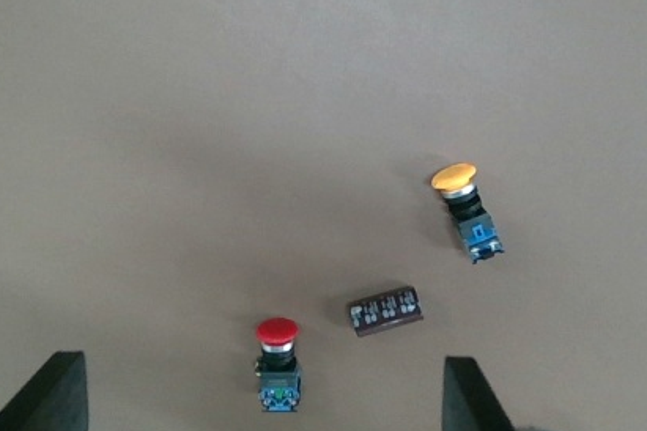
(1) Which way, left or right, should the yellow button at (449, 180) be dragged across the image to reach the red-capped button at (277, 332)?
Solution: Left.
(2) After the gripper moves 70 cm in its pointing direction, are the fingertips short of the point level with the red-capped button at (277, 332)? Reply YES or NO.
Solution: NO.
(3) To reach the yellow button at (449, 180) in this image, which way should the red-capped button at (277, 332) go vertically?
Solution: Up.
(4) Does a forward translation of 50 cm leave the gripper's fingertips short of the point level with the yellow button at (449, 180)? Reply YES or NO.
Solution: NO.
